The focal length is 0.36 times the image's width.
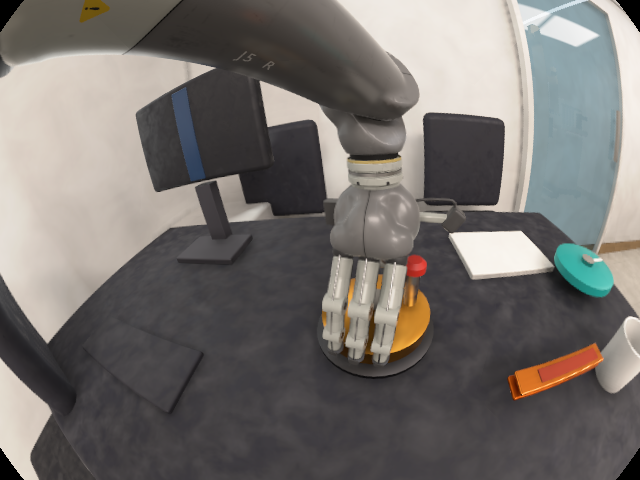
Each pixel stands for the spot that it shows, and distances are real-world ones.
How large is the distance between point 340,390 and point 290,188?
103.1cm

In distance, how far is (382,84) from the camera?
0.144 metres

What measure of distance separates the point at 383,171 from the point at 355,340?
0.182m

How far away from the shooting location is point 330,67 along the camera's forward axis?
106mm

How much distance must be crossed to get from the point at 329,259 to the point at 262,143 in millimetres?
321

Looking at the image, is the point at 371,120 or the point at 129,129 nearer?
the point at 371,120

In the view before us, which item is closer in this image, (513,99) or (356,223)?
(356,223)

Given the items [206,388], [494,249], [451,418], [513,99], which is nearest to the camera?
[451,418]

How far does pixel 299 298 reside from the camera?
0.436 metres

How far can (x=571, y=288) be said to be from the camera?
279 mm

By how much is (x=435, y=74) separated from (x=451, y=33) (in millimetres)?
328

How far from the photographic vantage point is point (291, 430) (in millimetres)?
215

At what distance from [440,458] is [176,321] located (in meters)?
0.515

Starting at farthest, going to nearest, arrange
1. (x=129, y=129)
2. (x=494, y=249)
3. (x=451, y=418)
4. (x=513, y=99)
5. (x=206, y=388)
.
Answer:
(x=513, y=99) → (x=129, y=129) → (x=494, y=249) → (x=206, y=388) → (x=451, y=418)

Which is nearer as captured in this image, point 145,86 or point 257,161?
point 257,161

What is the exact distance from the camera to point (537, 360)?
0.203 metres

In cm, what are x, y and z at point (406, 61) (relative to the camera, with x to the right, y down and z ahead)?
(49.8, -102.7, 97.7)

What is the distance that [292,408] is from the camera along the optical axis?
0.797 feet

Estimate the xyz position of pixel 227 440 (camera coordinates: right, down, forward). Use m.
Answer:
(-0.119, 0.258, 0.199)

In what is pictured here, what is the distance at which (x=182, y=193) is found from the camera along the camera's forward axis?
1316 mm

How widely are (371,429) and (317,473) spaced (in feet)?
0.277

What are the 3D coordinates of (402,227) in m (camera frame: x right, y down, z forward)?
(0.083, -0.013, 0.221)

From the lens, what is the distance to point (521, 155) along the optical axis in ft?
3.475
